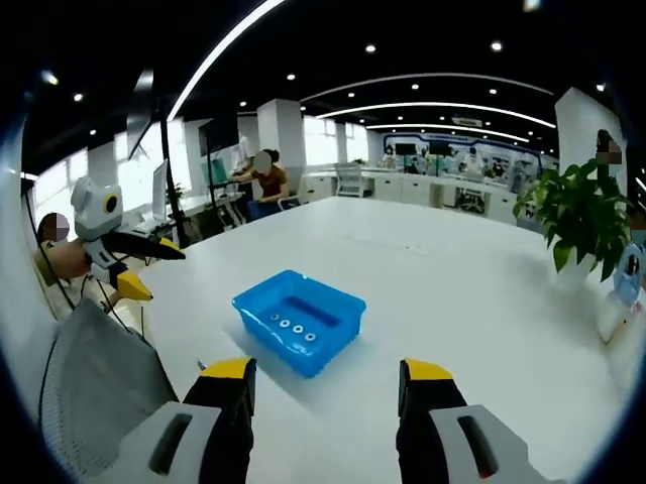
### What is the depth value of the container at 298,318? Report lengths in m. Tell me briefly.
I'd say 0.33 m.

### Under 1.9 m from the camera, pixel 361,191? Return a boolean.
False

### the depth at pixel 192,265? Report lengths in m. Tell me briefly.
Looks like 0.54 m.

### What distance separates pixel 198,189 from the camera? Report lengths in m. Tell me briefly.
Maybe 3.60 m.

### Depth reading at pixel 218,305? Report lengths in m. Tell me briefly.
0.37 m, roughly.

### Is pixel 451,139 less than 10 m out from the lens? Return a boolean.
True

### the camera and pixel 414,283 less than 0.2 m apart? Return a boolean.
False

### What's the depth to pixel 448,207? Report lengths in m. Tell me briefly.
Approximately 3.67 m.

